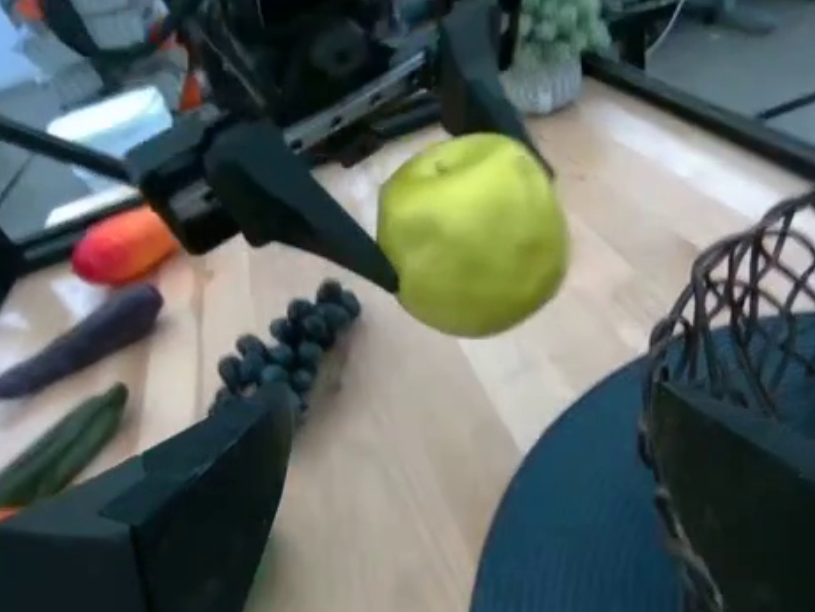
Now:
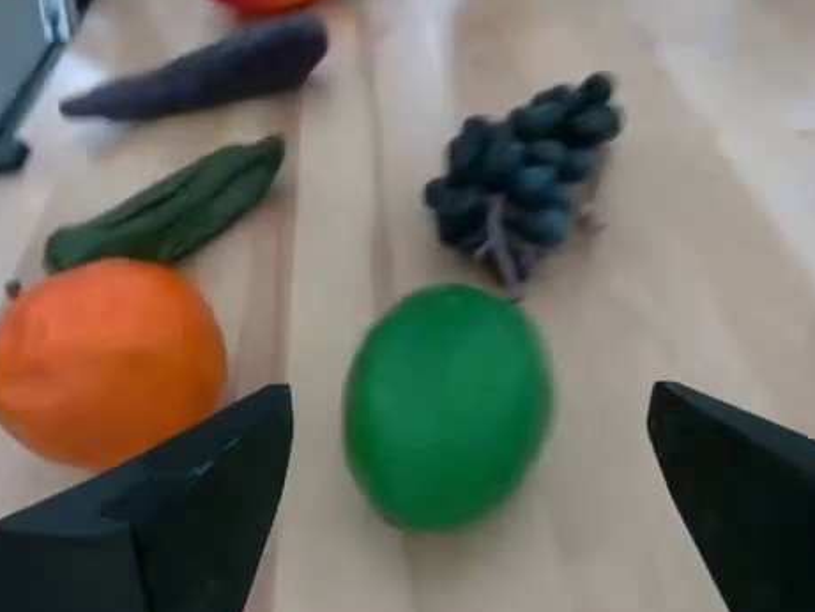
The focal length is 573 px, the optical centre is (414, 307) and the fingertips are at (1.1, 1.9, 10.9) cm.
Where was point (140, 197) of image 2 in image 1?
[19, 457]
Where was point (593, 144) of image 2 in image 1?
[320, 334]
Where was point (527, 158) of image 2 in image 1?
[266, 361]
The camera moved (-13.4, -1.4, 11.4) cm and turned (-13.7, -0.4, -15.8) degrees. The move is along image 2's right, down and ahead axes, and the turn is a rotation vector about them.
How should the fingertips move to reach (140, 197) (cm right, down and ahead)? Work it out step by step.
In image 1: (19, 457)
Lens distortion: small
Without the rotation = (19, 457) rotated by (13.7, 0.4, 15.8) degrees = (22, 208)
Shift in x = 22 - 140 = -118 px
Pixels from centre = 22 - 414 = -392 px
Depth = (focal length × move right - pixels from centre × move ahead) / shift = (573 × (-13.4) - (-392) × 11.4) / (-118) = (-7678.2 - (-4468.8)) / (-118) = -3209.4 / (-118) = 27.2 cm
Right of the camera = (x - centre x) × depth / focal length = (140 - 414) × 27.2 / 573 = -13.0 cm
Down from the camera = (y - centre y) × depth / focal length = (197 - 307) × 27.2 / 573 = -5.2 cm
From the fingertips = (right, down, depth) - fingertips = (-13.0, -5.2, 27.2) - (1.1, 1.9, 10.9) = (-14.1, -7.1, 16.3) cm
Between the fingers? no
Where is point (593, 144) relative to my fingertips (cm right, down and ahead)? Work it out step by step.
In image 1: (320, 334)
Lens distortion: small
Without the rotation = (320, 334) rotated by (13.7, 0.4, 15.8) degrees = (337, 170)
Shift in x = 337 - 593 = -256 px
Pixels from centre = 337 - 414 = -77 px
Depth = (focal length × move right - pixels from centre × move ahead) / shift = (573 × (-13.4) - (-77) × 11.4) / (-256) = (-7678.2 - (-877.8)) / (-256) = -6800.4 / (-256) = 26.6 cm
Right of the camera = (x - centre x) × depth / focal length = (593 - 414) × 26.6 / 573 = 8.3 cm
Down from the camera = (y - centre y) × depth / focal length = (144 - 307) × 26.6 / 573 = -7.6 cm
From the fingertips = (right, down, depth) - fingertips = (8.3, -7.6, 26.6) - (1.1, 1.9, 10.9) = (7.2, -9.5, 15.7) cm
Between the fingers? no
